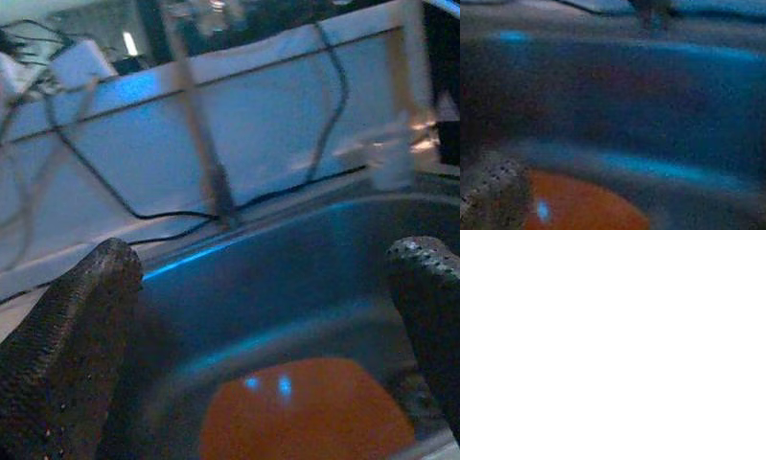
What distance is the spot at pixel (509, 5) from the camera at (millimeters)? Answer in JSON.
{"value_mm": 642}
What's the distance to the spot at pixel (555, 162) from the camera position (millimeters)? Answer in JSON.
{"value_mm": 588}
Quick check: how far is the spot at pixel (542, 8) from the spot at pixel (724, 178) (millimeters)? Answer in JSON.
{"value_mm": 327}
camera to the spot at pixel (588, 31) distance pls
[millimeters] Answer in JSON.
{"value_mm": 557}
depth of the spot at pixel (724, 178)
[millimeters] Answer in JSON.
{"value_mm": 544}
Let me check the distance from the spot at pixel (588, 31) to the spot at pixel (682, 196). [millimeters] Answer in JSON.
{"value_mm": 226}
need distance the spot at pixel (555, 162) to the spot at pixel (687, 179)
[millimeters] Answer in JSON.
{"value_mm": 167}
